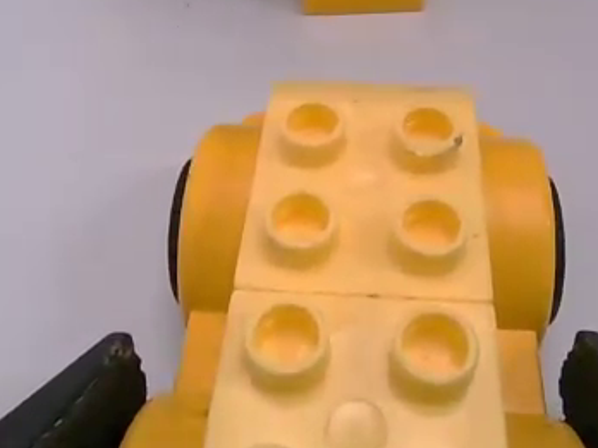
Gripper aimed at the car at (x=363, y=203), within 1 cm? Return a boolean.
false
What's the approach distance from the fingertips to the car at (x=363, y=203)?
around 0.2 in
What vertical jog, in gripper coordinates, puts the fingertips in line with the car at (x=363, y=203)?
up 1.0 in
